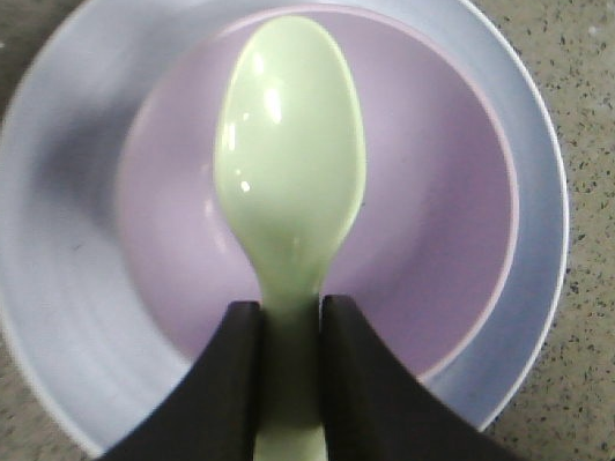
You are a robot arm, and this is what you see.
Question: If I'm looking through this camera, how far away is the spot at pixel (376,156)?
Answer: about 23.9 centimetres

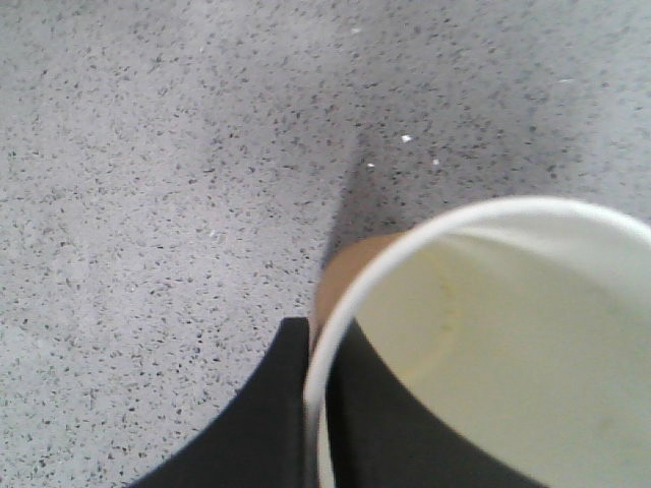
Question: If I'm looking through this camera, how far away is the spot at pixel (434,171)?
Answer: about 23.8 centimetres

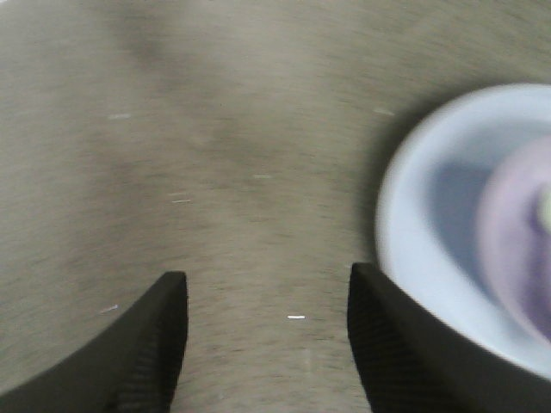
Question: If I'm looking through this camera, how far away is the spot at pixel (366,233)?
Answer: about 31.0 centimetres

